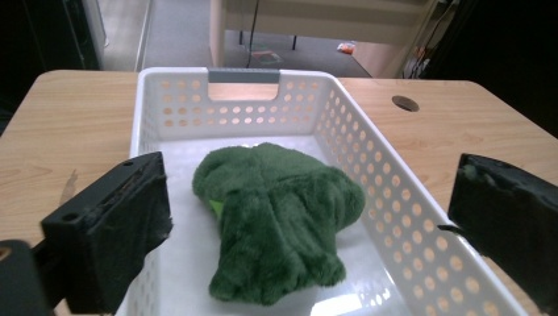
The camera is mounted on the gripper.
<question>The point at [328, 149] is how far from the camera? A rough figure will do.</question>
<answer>Looks like 0.34 m.</answer>
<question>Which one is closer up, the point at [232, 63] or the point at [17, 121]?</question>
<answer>The point at [17, 121].</answer>
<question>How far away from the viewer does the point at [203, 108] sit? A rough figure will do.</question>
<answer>Maybe 0.31 m.</answer>
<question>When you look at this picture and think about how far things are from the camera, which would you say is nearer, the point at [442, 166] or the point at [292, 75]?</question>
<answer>the point at [292, 75]</answer>
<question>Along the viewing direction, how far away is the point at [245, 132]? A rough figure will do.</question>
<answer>0.35 m, roughly.</answer>
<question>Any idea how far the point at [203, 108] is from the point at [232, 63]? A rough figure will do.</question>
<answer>Around 1.58 m.</answer>
